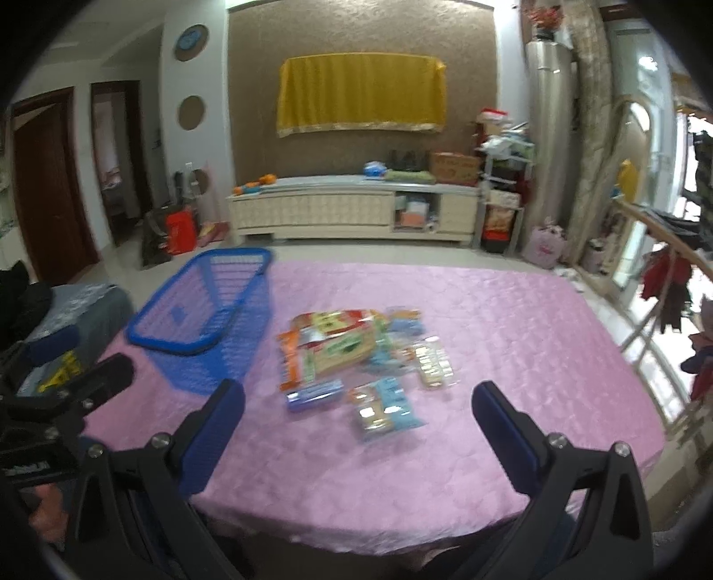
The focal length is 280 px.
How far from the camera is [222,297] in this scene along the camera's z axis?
1.661 ft

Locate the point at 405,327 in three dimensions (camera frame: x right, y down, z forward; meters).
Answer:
(0.079, 0.040, 0.448)

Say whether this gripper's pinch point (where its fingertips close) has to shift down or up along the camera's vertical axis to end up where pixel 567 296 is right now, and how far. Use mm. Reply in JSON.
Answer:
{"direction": "up", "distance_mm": 54}

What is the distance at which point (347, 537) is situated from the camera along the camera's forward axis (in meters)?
0.204

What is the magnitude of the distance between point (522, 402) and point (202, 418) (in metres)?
0.404

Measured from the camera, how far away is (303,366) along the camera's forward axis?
0.398 m

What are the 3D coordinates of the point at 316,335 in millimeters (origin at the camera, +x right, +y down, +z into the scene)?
(-69, 53, 444)

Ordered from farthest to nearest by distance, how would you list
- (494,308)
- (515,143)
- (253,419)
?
(515,143) > (494,308) > (253,419)

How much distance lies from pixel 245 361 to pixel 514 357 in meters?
0.434

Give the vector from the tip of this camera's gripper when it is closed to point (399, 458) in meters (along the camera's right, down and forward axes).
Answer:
(0.048, 0.146, 0.152)

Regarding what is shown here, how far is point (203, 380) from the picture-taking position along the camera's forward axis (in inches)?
12.18

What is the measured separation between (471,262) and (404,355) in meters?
1.435

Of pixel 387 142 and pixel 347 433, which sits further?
pixel 387 142

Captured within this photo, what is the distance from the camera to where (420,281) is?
1.968 ft

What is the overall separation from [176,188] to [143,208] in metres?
1.684

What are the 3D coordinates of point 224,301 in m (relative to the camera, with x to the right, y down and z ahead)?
(-0.274, -0.004, 0.511)

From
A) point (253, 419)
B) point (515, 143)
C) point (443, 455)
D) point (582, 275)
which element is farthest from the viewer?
point (582, 275)

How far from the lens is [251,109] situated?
153.1cm

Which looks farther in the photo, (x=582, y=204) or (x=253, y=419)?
(x=582, y=204)

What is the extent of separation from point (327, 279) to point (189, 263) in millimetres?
304

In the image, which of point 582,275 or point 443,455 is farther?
point 582,275

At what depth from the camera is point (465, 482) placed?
0.247 metres

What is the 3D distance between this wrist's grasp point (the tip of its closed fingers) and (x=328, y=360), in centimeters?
26.6

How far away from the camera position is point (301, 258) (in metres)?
1.622

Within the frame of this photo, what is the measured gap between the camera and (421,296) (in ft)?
1.829

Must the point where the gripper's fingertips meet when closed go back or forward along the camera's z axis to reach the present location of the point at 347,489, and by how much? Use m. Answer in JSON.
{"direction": "forward", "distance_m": 0.121}

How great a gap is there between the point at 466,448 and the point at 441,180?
1.678 m
